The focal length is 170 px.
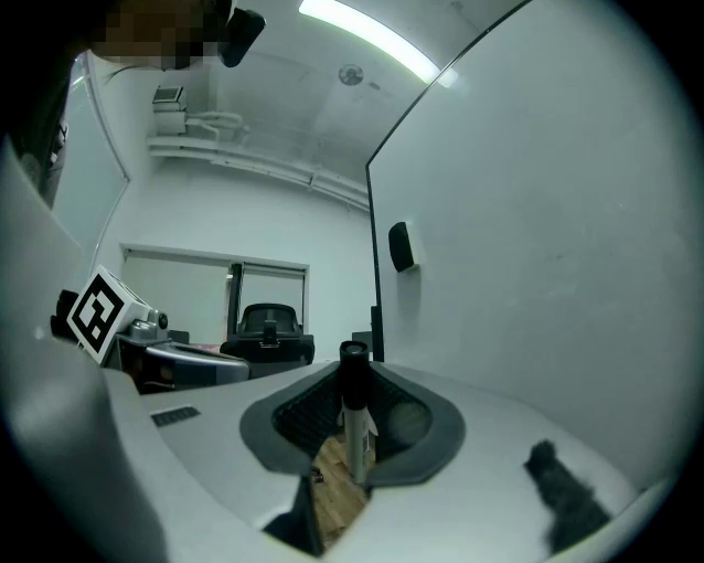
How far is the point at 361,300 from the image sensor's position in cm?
219.9

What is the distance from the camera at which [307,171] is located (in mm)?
1784

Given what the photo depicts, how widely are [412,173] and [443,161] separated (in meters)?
0.10

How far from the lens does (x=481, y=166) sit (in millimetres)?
206

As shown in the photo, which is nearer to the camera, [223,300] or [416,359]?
[416,359]

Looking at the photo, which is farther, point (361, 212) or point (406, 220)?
point (361, 212)

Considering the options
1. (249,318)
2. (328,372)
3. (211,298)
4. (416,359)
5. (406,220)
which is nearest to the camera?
(328,372)

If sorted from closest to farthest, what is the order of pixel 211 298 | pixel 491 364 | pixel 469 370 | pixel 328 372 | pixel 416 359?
pixel 328 372
pixel 491 364
pixel 469 370
pixel 416 359
pixel 211 298

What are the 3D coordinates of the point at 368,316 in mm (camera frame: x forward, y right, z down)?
(2192, 214, 466)

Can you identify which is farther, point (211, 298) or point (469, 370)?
point (211, 298)

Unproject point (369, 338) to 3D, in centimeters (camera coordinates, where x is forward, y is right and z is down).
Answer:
(189.4, 20.0, 66.9)

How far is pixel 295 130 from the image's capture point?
1710mm

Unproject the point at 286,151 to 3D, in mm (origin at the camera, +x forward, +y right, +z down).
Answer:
(1950, -946, -1857)

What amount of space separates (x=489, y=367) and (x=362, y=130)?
2.76 metres

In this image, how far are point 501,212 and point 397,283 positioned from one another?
26.2 cm

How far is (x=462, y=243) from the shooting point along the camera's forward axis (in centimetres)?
24.8

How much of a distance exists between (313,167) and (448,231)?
2112mm

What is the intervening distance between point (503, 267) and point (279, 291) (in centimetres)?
199.7

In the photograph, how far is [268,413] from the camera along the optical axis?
0.04m

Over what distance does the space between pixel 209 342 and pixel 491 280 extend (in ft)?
7.09

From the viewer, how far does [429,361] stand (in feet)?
0.95

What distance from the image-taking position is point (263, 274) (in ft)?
5.93

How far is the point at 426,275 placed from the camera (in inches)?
12.57
